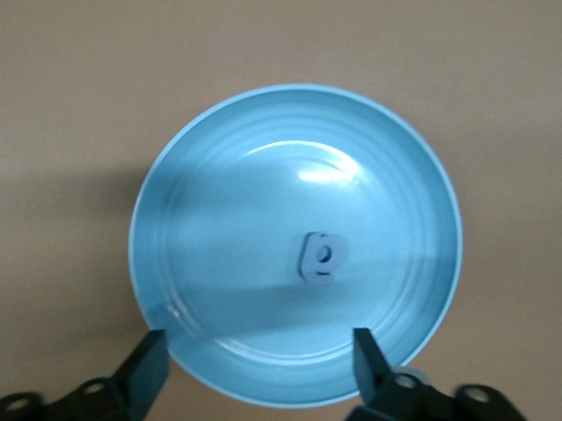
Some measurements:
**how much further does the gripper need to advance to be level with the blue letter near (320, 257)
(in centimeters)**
6

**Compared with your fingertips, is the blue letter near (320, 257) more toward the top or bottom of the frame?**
top

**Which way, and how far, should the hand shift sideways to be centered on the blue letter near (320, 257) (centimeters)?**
right by 4

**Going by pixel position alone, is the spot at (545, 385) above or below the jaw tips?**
below

